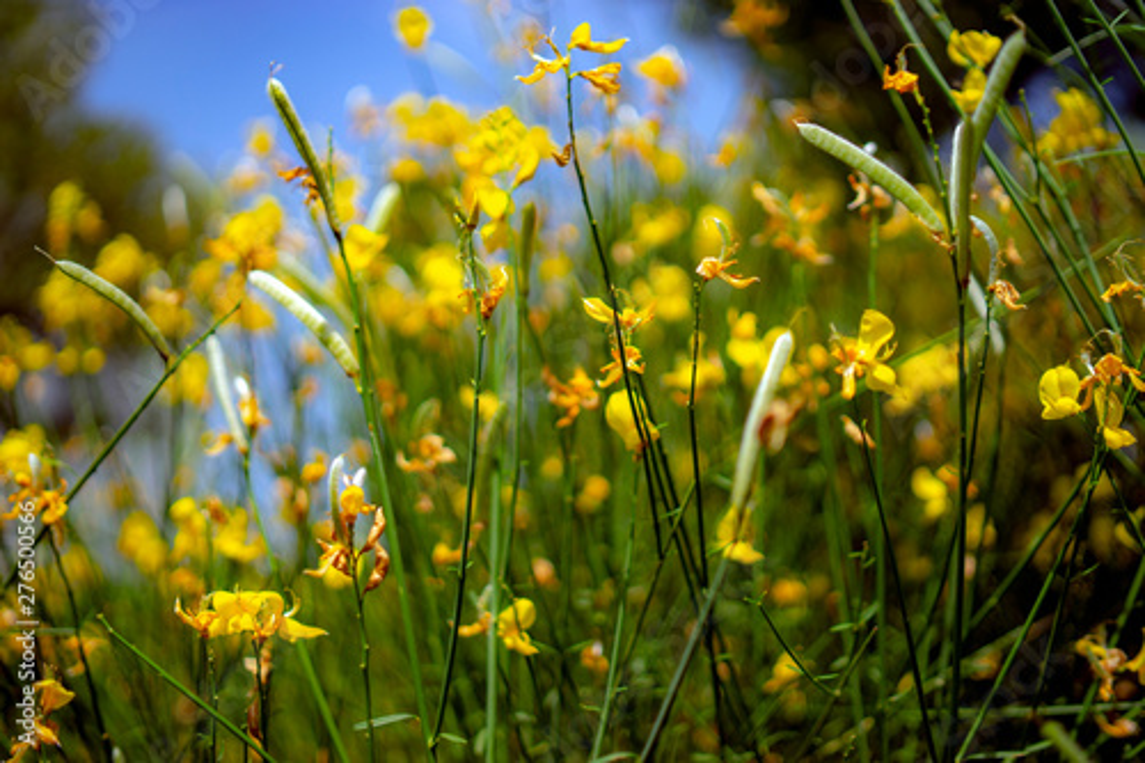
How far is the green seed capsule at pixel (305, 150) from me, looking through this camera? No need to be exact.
15in
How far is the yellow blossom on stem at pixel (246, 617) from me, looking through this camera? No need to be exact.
15in
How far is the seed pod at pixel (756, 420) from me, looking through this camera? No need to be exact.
12in
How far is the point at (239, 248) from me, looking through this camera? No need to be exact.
21in
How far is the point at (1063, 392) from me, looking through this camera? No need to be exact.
16in
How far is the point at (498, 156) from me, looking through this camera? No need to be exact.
17in
